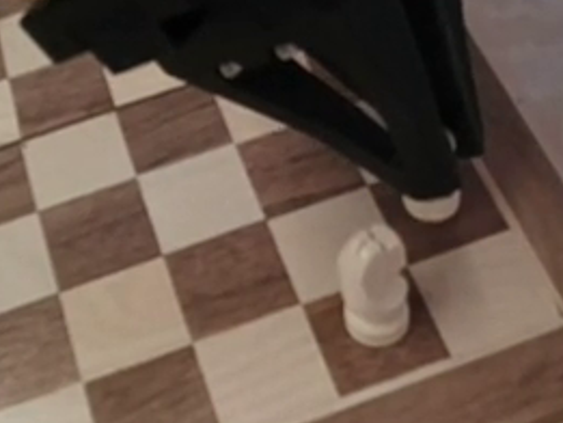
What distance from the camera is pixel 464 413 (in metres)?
0.27

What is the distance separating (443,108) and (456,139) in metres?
0.01

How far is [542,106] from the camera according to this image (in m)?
0.35

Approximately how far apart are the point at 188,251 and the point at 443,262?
0.231 ft

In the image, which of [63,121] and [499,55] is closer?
[63,121]

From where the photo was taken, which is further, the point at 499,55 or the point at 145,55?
the point at 499,55

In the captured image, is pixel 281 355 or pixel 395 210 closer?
pixel 281 355

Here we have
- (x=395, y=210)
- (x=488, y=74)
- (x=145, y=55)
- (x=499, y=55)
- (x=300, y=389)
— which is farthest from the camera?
(x=499, y=55)

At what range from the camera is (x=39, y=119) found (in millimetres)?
342

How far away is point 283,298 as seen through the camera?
0.963ft

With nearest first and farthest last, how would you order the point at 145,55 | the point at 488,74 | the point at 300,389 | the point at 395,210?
the point at 145,55
the point at 300,389
the point at 395,210
the point at 488,74

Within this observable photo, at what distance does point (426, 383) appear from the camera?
27.5 centimetres

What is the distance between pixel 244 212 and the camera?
1.022 ft

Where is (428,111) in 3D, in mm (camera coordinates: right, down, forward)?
(34, -23, 253)

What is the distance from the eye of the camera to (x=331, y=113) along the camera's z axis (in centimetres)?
27.1

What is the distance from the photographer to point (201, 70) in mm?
254

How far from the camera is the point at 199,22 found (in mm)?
229

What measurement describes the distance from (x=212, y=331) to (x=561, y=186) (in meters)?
0.10

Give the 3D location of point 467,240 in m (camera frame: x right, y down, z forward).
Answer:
(0.050, 0.008, 0.297)

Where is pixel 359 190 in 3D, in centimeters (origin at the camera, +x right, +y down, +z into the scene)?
(2.2, -0.6, 31.1)

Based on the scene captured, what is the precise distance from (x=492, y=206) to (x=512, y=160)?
0.66 inches

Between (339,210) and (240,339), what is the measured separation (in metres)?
0.05

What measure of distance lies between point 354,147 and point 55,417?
104 mm
